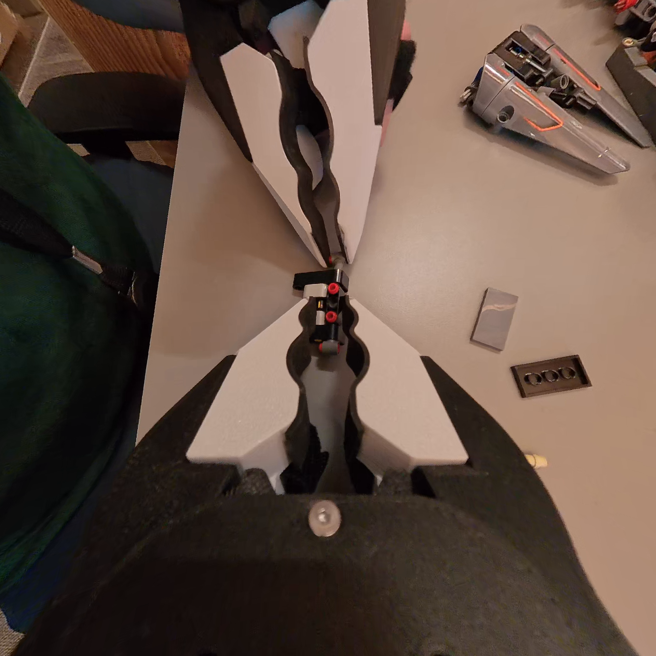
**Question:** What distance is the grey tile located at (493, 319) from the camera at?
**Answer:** About 0.147 m

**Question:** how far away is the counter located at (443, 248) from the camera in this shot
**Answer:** About 0.164 m

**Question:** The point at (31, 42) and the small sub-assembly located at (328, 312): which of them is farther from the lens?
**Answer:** The point at (31, 42)

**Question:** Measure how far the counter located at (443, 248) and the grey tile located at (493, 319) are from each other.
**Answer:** About 0.050 m

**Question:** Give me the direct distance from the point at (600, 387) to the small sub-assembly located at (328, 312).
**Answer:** About 0.139 m

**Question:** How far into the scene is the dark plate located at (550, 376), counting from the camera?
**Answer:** About 0.138 m

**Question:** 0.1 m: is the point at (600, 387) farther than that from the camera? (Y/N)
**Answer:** Y

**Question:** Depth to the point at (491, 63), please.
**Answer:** About 0.169 m

